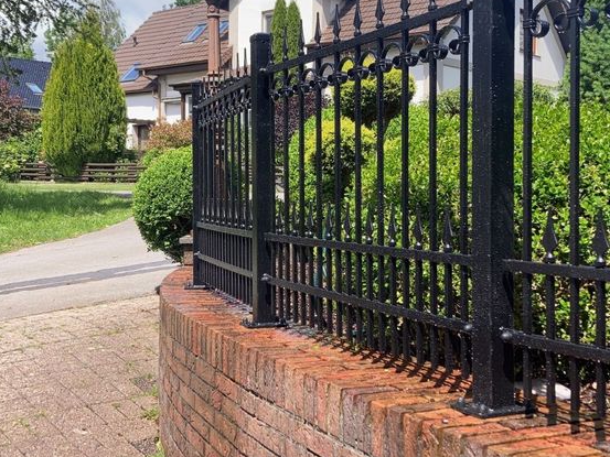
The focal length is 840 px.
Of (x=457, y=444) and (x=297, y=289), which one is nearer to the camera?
(x=457, y=444)

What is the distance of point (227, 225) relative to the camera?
4.61m

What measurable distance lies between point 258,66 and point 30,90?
48964 millimetres

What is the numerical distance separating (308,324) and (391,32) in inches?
55.4

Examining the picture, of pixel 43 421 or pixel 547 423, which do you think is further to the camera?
pixel 43 421

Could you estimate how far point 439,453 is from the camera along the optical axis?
7.49ft

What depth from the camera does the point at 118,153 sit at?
35.3m

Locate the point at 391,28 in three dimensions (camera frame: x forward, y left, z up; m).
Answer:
(2.80, -0.29, 0.68)

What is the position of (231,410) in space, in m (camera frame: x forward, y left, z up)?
(3.62, 0.32, -0.78)

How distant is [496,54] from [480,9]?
0.47 feet

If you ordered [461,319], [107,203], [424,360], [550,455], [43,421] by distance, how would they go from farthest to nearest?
[107,203], [43,421], [424,360], [461,319], [550,455]

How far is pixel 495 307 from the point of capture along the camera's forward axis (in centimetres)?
245

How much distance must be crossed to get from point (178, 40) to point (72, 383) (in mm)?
34006

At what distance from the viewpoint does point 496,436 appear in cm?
222

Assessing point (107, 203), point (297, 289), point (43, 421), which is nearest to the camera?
point (297, 289)

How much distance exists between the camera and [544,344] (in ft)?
7.63

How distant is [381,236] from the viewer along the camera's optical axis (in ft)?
9.71

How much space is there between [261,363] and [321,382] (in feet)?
1.61

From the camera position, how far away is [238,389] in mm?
3536

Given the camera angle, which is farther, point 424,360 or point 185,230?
point 185,230

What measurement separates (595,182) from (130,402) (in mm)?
3851

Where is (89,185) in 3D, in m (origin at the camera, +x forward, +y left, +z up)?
(31.39, 8.00, 1.61)

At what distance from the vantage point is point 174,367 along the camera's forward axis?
4.65 metres
